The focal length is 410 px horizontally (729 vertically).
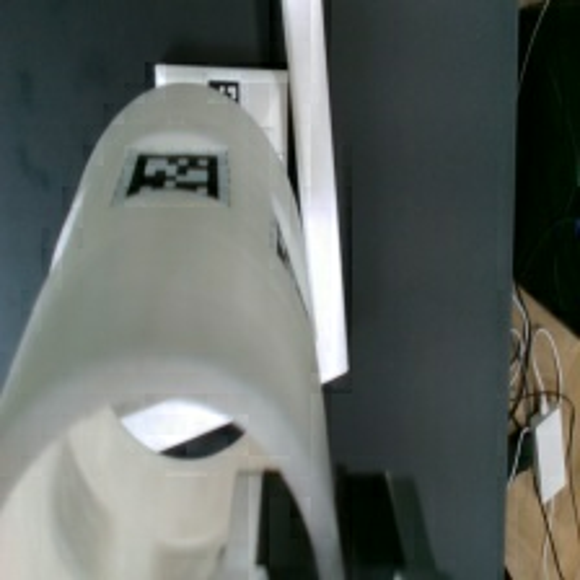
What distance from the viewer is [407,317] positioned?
0.33 meters

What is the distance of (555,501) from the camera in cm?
119.5

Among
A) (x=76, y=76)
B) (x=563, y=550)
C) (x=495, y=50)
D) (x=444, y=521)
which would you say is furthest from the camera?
(x=563, y=550)

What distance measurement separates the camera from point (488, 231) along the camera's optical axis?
0.33m

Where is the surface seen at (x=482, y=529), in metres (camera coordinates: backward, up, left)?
(-0.378, -0.126, -0.173)

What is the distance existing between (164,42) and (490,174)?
0.24 metres

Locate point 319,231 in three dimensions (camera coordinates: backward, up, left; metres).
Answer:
(-0.275, 0.020, -0.017)

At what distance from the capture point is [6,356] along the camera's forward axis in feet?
0.94

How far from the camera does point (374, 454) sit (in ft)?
1.14

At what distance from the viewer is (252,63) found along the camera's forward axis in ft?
0.91

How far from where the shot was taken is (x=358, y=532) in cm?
7.9

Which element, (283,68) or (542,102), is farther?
(542,102)

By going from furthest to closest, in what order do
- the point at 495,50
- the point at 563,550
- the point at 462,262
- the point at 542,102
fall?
the point at 563,550, the point at 542,102, the point at 462,262, the point at 495,50

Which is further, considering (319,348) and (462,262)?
(462,262)

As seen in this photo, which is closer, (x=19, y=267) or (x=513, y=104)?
(x=19, y=267)

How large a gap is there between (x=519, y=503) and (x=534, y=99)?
63.5 cm

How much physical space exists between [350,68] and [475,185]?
112mm

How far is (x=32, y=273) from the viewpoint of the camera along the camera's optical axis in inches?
11.04

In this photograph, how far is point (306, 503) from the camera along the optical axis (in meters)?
0.07

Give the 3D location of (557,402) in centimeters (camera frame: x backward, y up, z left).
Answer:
(-115.2, -18.5, -74.1)

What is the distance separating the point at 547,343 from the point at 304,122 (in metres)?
1.11

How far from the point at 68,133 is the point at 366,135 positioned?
20.3 cm

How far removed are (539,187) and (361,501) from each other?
1.08 m
